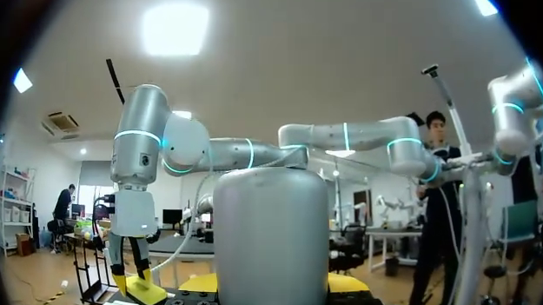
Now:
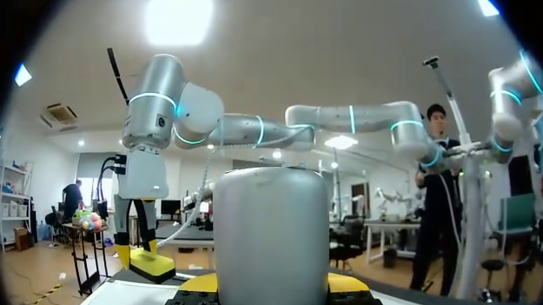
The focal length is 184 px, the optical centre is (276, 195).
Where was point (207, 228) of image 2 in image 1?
[207, 240]
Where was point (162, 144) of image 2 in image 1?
[148, 181]
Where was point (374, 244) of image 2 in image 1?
[375, 252]
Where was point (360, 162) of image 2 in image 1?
[361, 170]
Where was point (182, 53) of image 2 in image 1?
[179, 63]
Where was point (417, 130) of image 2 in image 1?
[414, 148]
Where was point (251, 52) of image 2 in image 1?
[249, 62]
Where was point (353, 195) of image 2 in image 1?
[355, 202]
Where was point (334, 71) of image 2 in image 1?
[332, 80]
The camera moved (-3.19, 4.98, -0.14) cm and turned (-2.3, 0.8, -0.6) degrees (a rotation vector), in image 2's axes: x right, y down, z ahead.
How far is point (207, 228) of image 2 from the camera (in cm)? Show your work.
Same point in image 1: (207, 240)
Lens distortion: too large to triangulate
Estimated depth: about 176.0 cm
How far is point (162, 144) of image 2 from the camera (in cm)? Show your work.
Same point in image 1: (148, 181)
Lens distortion: too large to triangulate
Estimated depth: about 26.3 cm
